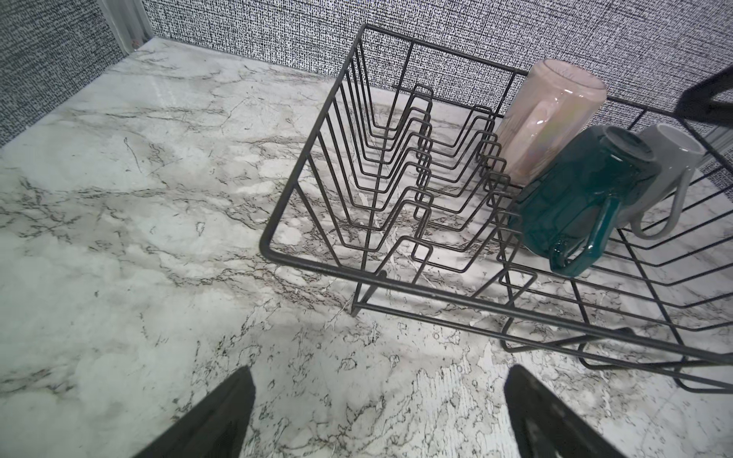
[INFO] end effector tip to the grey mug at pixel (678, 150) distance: 39.1cm
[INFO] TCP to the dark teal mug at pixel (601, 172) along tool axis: 15.2cm
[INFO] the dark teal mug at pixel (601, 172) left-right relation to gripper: right
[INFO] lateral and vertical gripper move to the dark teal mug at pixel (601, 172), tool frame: right by 19.3cm, then up by 3.5cm
